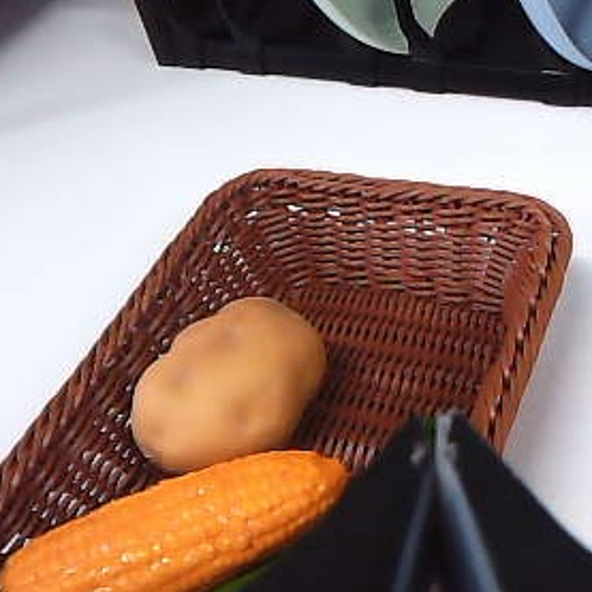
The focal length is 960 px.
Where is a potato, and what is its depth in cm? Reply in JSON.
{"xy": [231, 383], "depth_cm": 39.1}
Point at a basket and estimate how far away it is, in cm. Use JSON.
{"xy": [441, 219], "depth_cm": 46.9}
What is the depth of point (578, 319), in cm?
48.7
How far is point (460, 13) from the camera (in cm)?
67.0
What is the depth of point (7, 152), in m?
0.66
